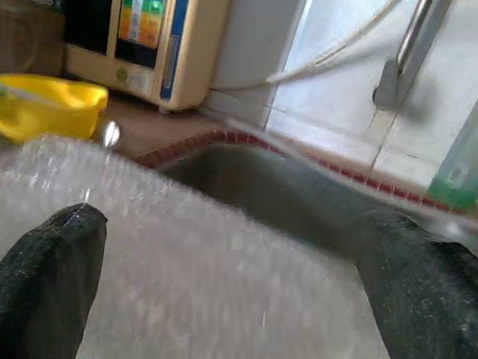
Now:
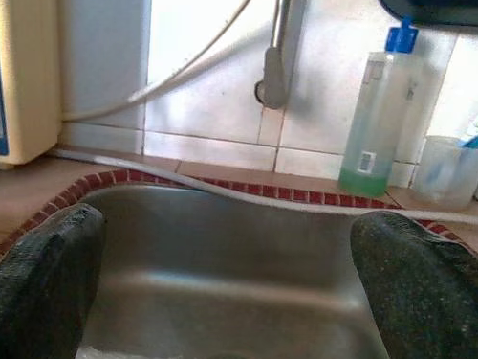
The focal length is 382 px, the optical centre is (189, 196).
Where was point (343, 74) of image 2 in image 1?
[461, 92]
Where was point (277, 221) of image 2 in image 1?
[359, 204]
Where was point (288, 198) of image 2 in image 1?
[373, 188]
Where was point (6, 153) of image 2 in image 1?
[168, 100]
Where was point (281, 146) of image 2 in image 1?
[384, 146]
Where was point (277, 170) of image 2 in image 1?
[376, 166]
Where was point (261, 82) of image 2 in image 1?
[378, 87]
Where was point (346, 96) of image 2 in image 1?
[459, 113]
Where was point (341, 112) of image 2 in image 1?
[450, 127]
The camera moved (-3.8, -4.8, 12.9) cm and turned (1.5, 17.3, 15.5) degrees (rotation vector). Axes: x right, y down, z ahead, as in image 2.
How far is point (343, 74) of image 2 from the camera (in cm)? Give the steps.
In image 1: (461, 92)
Lens distortion: too large to triangulate
Estimated depth ≈ 49.0 cm
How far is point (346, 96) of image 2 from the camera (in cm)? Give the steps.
In image 1: (459, 113)
Lens distortion: too large to triangulate
Estimated depth ≈ 50.0 cm
